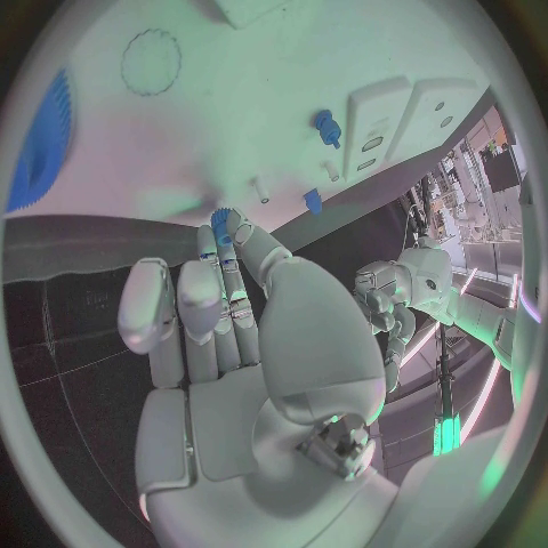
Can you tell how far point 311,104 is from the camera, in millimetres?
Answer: 70 millimetres
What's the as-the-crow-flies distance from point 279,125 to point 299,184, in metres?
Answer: 0.087 metres
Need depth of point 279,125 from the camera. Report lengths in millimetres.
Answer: 80 millimetres
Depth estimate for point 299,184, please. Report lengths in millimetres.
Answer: 162 millimetres
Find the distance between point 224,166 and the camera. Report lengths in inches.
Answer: 3.8 inches
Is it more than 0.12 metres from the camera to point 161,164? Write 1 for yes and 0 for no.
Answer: 0
